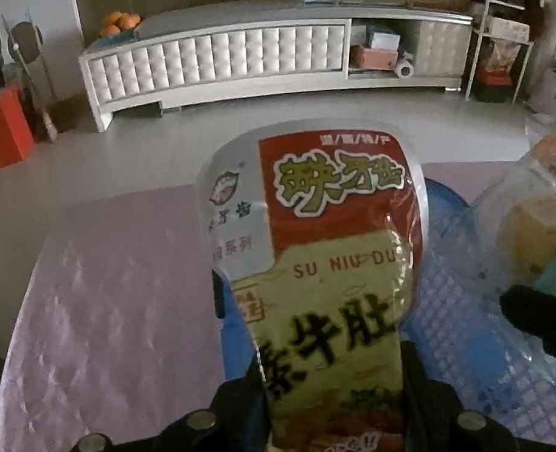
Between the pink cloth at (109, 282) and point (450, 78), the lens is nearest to the pink cloth at (109, 282).
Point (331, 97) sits 1.5 meters from the camera.
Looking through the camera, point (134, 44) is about 1.3 meters away.
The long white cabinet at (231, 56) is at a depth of 1.4 meters.
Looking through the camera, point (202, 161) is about 1.3 meters away.
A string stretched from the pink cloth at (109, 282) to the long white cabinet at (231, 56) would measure 1.2 meters.
